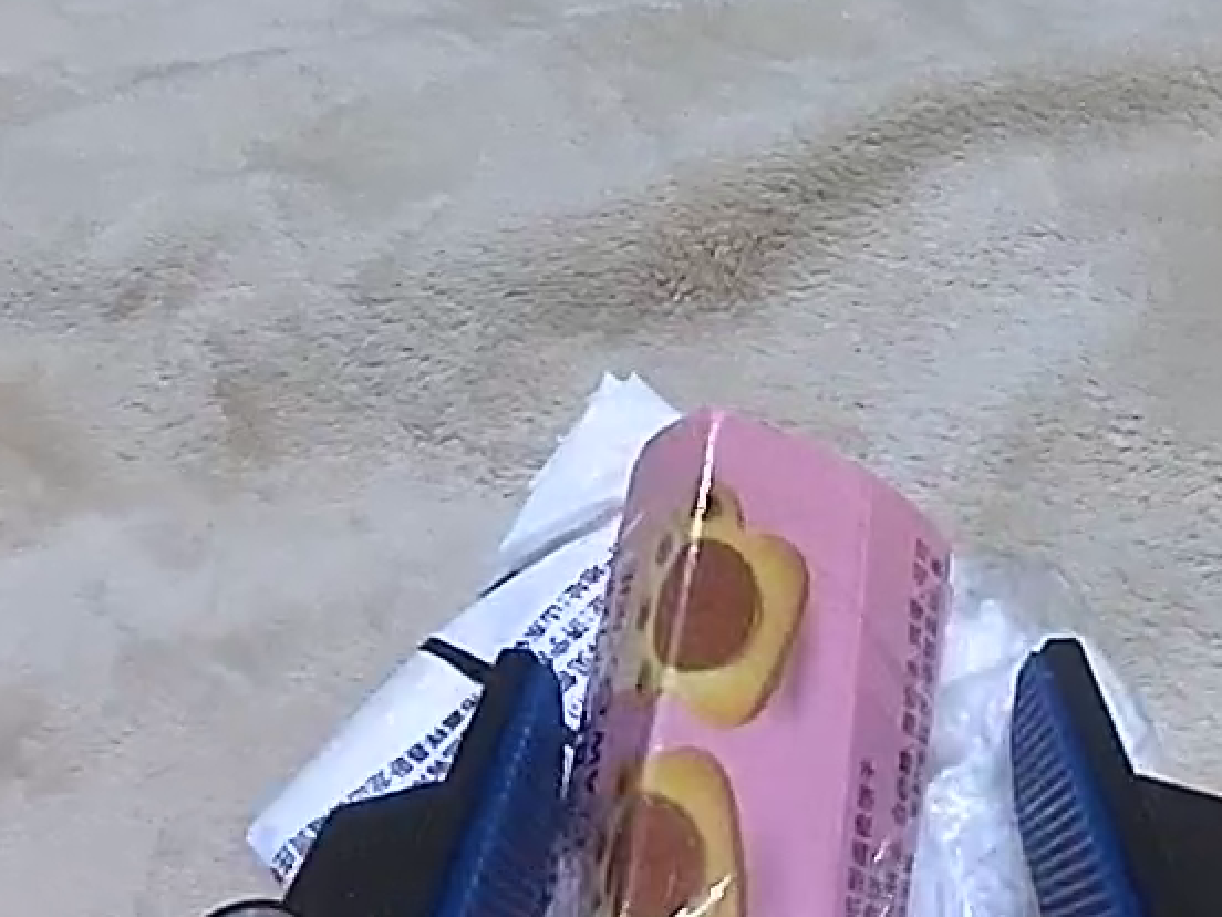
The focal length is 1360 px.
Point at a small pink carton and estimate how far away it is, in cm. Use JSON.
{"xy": [725, 911], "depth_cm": 10.2}
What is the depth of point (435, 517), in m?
0.192
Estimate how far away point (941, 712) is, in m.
0.123
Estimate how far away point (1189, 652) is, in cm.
16.6
